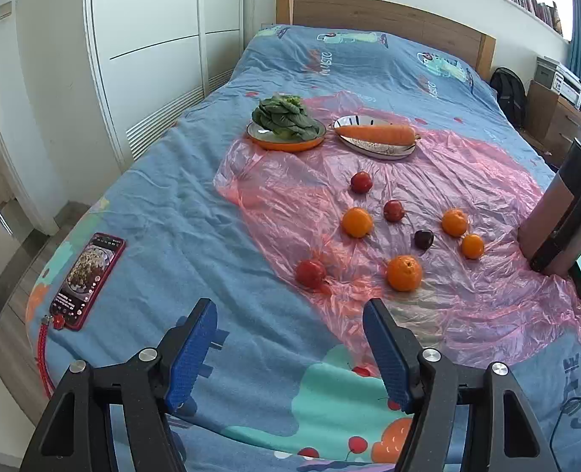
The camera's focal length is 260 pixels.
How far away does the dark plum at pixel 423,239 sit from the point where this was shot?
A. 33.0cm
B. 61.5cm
A
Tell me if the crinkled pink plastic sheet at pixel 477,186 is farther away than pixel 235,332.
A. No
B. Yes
B
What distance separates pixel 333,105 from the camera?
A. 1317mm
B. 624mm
B
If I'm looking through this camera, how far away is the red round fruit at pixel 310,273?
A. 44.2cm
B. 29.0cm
B
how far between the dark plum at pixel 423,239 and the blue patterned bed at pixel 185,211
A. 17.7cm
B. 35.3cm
B
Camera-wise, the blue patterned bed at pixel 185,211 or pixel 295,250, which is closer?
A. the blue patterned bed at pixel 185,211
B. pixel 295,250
B
